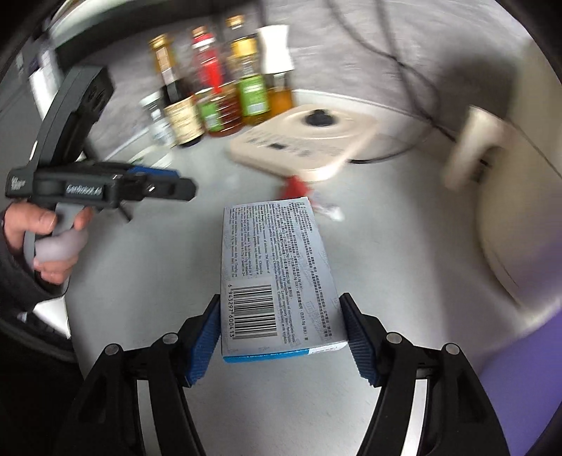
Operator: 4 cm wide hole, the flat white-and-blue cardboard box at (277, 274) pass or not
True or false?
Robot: false
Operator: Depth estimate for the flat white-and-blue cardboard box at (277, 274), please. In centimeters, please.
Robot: 11.8 cm
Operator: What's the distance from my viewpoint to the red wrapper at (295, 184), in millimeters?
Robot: 217 mm
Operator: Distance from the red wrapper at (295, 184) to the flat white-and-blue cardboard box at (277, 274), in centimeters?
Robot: 12.6 cm
